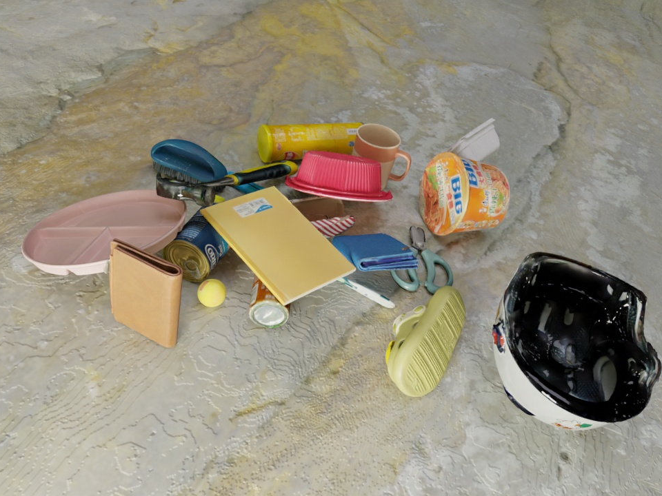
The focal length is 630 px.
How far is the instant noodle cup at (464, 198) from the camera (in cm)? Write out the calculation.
Edge pixels: (419, 193), (509, 193)
True size ≈ 16.5 cm
Apparent size = 509 − 419 = 90 px
Distance = focal length × true size ÷ apparent size = 630 × 16.5 ÷ 90 = 115.5 cm
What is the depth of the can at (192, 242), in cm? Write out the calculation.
Edge pixels: (220, 235), (183, 278)
True size ≈ 8.6 cm
Apparent size = √((220 − 183)² + (278 − 235)²) = 57 px
Distance = focal length × true size ÷ apparent size = 630 × 8.6 ÷ 57 = 95.1 cm
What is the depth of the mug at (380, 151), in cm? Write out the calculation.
Edge pixels: (359, 126), (404, 178)
True size ≈ 13.1 cm
Apparent size = √((404 − 359)² + (178 − 126)²) = 69 px
Distance = focal length × true size ÷ apparent size = 630 × 13.1 ÷ 69 = 119.6 cm
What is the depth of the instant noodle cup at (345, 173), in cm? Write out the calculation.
Edge pixels: (285, 180), (392, 196)
True size ≈ 19.1 cm
Apparent size = √((392 − 285)² + (196 − 180)²) = 108 px
Distance = focal length × true size ÷ apparent size = 630 × 19.1 ÷ 108 = 111.4 cm
